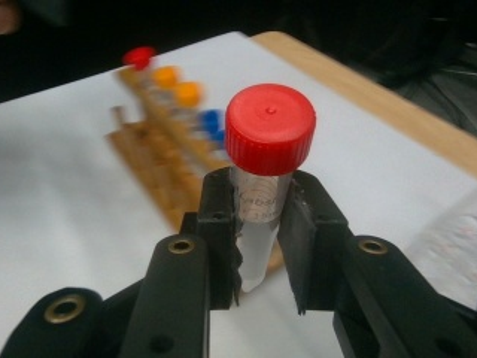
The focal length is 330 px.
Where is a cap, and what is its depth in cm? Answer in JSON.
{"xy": [272, 117], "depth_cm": 6.0}
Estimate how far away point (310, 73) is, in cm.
53.3
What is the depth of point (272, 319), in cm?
25.1
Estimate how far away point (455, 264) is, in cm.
20.4
